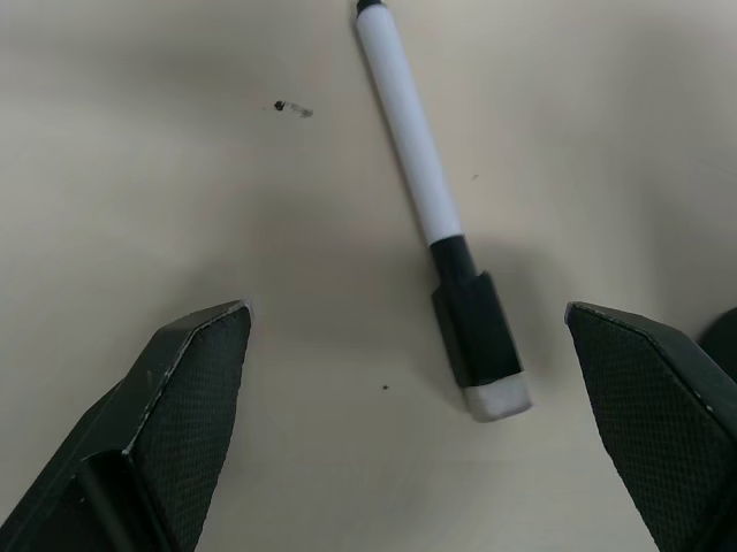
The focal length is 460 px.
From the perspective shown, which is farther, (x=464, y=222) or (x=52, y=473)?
(x=464, y=222)

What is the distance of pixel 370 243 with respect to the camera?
11.2 centimetres

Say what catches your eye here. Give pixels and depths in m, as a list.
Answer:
- black cap [476,328]: 0.099 m

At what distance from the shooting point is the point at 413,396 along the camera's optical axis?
4.16 inches

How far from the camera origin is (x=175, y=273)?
101 millimetres

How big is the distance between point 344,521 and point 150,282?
67 mm

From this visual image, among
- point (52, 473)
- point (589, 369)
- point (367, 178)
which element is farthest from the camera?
point (367, 178)

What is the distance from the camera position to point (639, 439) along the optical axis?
0.240 feet

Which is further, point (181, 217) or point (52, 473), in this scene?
point (181, 217)

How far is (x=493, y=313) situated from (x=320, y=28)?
88 millimetres

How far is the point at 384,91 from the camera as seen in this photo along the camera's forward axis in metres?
0.111

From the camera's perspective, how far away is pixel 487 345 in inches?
3.88

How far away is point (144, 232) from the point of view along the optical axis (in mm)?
102

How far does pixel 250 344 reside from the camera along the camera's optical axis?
100 millimetres

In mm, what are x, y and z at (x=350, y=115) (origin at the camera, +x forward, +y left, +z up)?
(118, 4, 43)

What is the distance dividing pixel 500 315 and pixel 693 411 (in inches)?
1.72

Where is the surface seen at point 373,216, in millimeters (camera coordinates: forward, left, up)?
(114, -2, 16)
